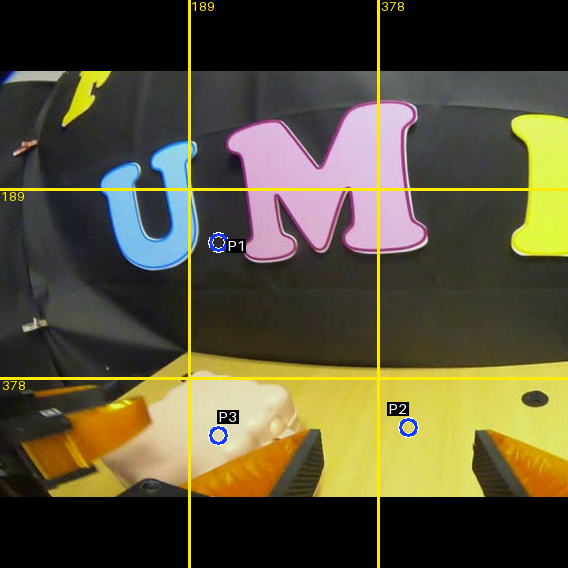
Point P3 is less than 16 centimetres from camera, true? no
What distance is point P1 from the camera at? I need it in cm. 66.7 centimetres
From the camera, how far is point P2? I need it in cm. 48.5 centimetres
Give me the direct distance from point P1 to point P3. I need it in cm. 43.1 centimetres
